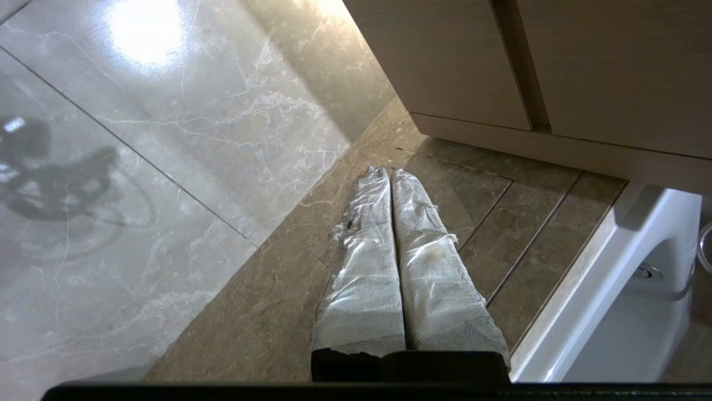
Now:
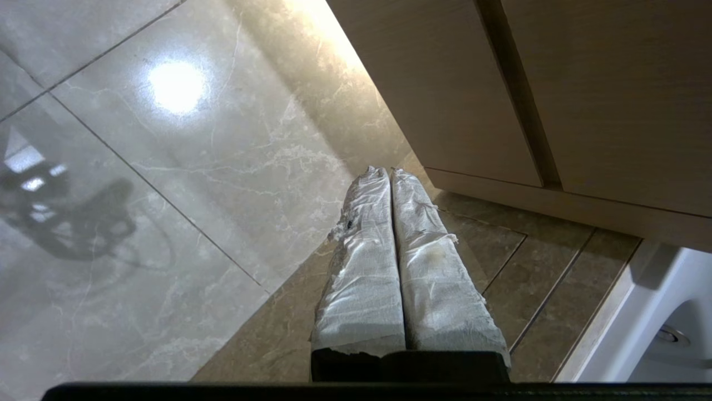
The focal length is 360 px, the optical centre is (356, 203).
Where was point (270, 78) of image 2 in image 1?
[240, 17]
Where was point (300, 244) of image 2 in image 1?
[284, 196]
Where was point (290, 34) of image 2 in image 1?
out of view
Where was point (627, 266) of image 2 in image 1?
[612, 208]
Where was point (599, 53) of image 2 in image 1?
out of view
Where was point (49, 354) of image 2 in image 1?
[36, 314]
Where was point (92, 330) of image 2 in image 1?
[77, 289]
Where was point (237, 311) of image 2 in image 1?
[225, 264]
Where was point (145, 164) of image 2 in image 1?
[111, 117]
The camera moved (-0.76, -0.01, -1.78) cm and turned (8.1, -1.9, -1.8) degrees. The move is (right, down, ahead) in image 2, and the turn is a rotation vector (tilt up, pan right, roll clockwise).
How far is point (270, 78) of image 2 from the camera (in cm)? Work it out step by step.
Same point in image 1: (240, 17)
Lens distortion: small
With the camera's turn undone = (240, 17) rotated by (-8.1, 1.9, 1.8) degrees = (264, 76)
Parallax in x = 264 − 270 = -6 px, too small to triangulate
Depth by eye ≈ 76.5 cm
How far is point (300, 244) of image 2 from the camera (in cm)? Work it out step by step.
Same point in image 1: (284, 196)
Lens distortion: small
With the camera's turn undone = (284, 196) rotated by (-8.1, 1.9, 1.8) degrees = (295, 245)
Parallax in x = 295 − 300 = -5 px, too small to triangulate
Depth by eye ≈ 87.9 cm
